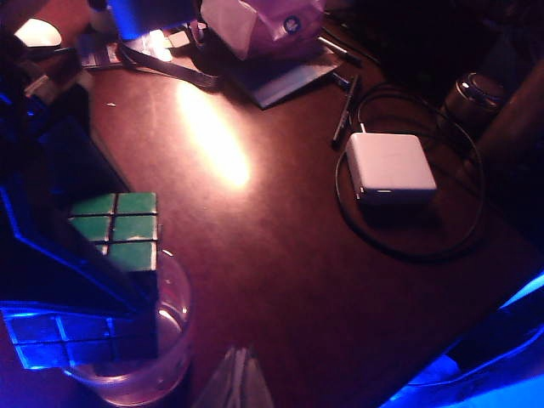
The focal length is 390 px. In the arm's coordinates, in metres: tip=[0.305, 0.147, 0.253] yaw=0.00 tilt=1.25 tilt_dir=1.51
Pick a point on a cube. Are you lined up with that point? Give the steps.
Cube: pixel (115, 229)
Spot straight below the gripper: below the picture
Gap right in the picture ≈ -0.059 m
Gap up in the picture ≈ 0.072 m
Picture right, in the arm's axes = (cos(yaw), sin(yaw)) = (cos(0.00), sin(0.00)) = (1.000, 0.000)
Picture up, in the arm's axes = (-sin(yaw), cos(yaw)) = (0.000, 1.000)
Move = gap right * picture right + gap up * picture up = -0.059 * (1.000, 0.000) + 0.072 * (0.000, 1.000) = (-0.059, 0.072) m
Goal = tip + move = (0.305, 0.147) + (-0.059, 0.072) = (0.246, 0.219) m
Length of the move = sqrt((-0.059)^2 + 0.072^2) = 0.093 m
Lined up (within 0.02 m)? 0.093 >= 0.02, so no
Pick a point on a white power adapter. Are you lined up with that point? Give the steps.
White power adapter: pixel (389, 166)
Spot straight below the gripper: below the picture
Gap right in the picture ≈ 0.149 m
Gap up in the picture ≈ 0.256 m
Picture right, in the arm's axes = (cos(yaw), sin(yaw)) = (cos(0.00), sin(0.00)) = (1.000, 0.000)
Picture up, in the arm's axes = (-sin(yaw), cos(yaw)) = (0.000, 1.000)
Move = gap right * picture right + gap up * picture up = 0.149 * (1.000, 0.000) + 0.256 * (0.000, 1.000) = (0.149, 0.256) m
Goal = tip + move = (0.305, 0.147) + (0.149, 0.256) = (0.454, 0.403) m
Length of the move = sqrt(0.149^2 + 0.256^2) = 0.296 m
Lined up (within 0.02 m)? 0.296 >= 0.02, so no
